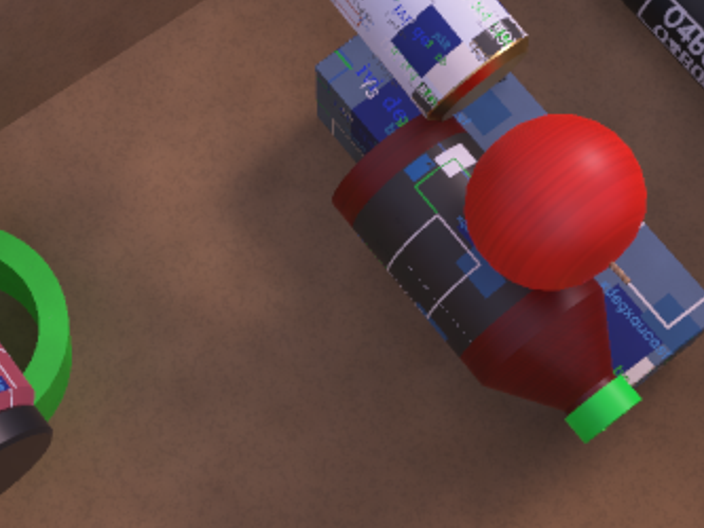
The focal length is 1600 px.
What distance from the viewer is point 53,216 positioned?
0.79m

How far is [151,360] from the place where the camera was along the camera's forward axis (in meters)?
0.77

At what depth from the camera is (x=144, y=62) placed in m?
0.82

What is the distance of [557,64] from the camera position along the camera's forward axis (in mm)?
851

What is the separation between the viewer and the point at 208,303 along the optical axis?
30.73 inches

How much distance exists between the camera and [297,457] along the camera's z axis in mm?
760

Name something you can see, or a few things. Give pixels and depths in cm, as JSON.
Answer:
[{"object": "bottle", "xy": [468, 290], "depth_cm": 66.9}]

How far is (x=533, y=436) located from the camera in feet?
2.56

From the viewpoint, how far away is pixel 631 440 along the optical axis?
0.79 m
